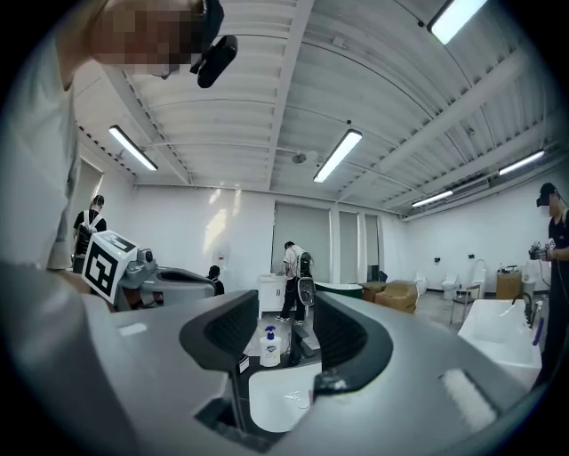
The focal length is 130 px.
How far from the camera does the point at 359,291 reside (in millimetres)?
2683

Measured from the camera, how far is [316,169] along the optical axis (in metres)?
2.52

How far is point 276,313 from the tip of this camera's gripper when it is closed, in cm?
286.4

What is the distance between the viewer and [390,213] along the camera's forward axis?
3946mm

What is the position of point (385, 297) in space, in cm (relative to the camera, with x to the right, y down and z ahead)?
(195.0, 139.8, 210.5)

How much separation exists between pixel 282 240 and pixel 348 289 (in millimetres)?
1857

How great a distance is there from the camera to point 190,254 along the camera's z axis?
2688 mm

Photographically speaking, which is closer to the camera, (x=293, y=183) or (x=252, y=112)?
(x=252, y=112)

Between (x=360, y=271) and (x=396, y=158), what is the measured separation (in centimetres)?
294.3

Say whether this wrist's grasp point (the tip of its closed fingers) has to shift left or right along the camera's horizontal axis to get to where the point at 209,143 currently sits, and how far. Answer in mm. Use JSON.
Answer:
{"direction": "left", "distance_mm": 1242}

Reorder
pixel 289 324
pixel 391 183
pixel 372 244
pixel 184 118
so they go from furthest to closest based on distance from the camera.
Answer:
pixel 372 244 → pixel 391 183 → pixel 289 324 → pixel 184 118

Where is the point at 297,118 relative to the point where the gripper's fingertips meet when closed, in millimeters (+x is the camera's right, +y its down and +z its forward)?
(152, -1410, 1324)

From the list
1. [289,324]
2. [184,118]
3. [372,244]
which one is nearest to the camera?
[184,118]

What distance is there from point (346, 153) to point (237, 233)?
8.545 ft

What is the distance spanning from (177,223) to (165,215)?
44.6 centimetres

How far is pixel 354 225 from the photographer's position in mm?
3739

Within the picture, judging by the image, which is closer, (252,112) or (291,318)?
(252,112)

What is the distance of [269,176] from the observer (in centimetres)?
249.8

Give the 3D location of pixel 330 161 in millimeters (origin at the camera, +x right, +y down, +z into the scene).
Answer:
(630, -922, 1755)

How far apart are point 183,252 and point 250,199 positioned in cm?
204.1

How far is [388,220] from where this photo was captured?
3859 millimetres

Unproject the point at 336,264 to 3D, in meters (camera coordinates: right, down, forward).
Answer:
(1.299, 0.961, 3.270)

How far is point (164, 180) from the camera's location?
2.69m

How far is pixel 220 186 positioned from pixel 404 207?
5583mm

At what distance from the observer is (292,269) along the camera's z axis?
6.974ft

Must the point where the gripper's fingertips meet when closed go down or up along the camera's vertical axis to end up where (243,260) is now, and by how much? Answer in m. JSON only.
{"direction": "down", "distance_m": 0.696}

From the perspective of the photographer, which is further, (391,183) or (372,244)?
(372,244)
